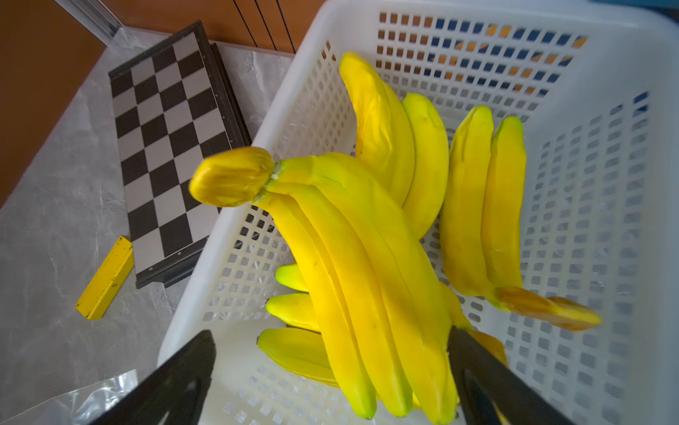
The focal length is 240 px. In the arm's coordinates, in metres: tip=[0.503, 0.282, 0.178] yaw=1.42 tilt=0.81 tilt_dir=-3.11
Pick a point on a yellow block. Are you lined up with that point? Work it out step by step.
Yellow block: pixel (102, 288)
Where the gripper would land if it went straight down: (348, 328)
Gap right in the image: about -0.311 m
Gap up in the image: about 0.023 m
Image right, in the arm's axes = (cos(yaw), sin(yaw)) = (cos(1.42), sin(1.42)) = (0.150, 0.989)
Image up, in the arm's axes = (-sin(yaw), cos(yaw)) = (-0.989, 0.150)
Move = gap right * image right + gap up * image up = -0.311 * (0.150, 0.989) + 0.023 * (-0.989, 0.150) = (-0.069, -0.304) m
Goal = tip + move = (0.503, 0.282) + (-0.069, -0.304) = (0.434, -0.022) m
Distance to move = sqrt((-0.069)^2 + (-0.304)^2) = 0.312 m
Lined up (within 0.02 m)? 0.312 >= 0.02, so no
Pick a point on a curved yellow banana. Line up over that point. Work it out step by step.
Curved yellow banana: pixel (340, 239)
Where the gripper would land if it went straight down: (348, 328)
Gap right in the image: about -0.002 m
Gap up in the image: about 0.046 m
Image right, in the arm's axes = (cos(yaw), sin(yaw)) = (cos(1.42), sin(1.42)) = (0.150, 0.989)
Image up, in the arm's axes = (-sin(yaw), cos(yaw)) = (-0.989, 0.150)
Move = gap right * image right + gap up * image up = -0.002 * (0.150, 0.989) + 0.046 * (-0.989, 0.150) = (-0.046, 0.005) m
Goal = tip + move = (0.503, 0.282) + (-0.046, 0.005) = (0.457, 0.287) m
Distance to move = sqrt((-0.046)^2 + 0.005^2) = 0.046 m
Lined up before moving (within 0.02 m)? 0.046 >= 0.02, so no
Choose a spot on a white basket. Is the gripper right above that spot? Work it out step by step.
White basket: pixel (590, 93)
Where the gripper would land if it went straight down: (348, 328)
Gap right in the image: about 0.198 m
Gap up in the image: about 0.164 m
Image right, in the arm's axes = (cos(yaw), sin(yaw)) = (cos(1.42), sin(1.42)) = (0.150, 0.989)
Image up, in the arm's axes = (-sin(yaw), cos(yaw)) = (-0.989, 0.150)
Move = gap right * image right + gap up * image up = 0.198 * (0.150, 0.989) + 0.164 * (-0.989, 0.150) = (-0.132, 0.220) m
Goal = tip + move = (0.503, 0.282) + (-0.132, 0.220) = (0.371, 0.502) m
Distance to move = sqrt((-0.132)^2 + 0.220^2) = 0.257 m
Lined up (within 0.02 m)? 0.257 >= 0.02, so no
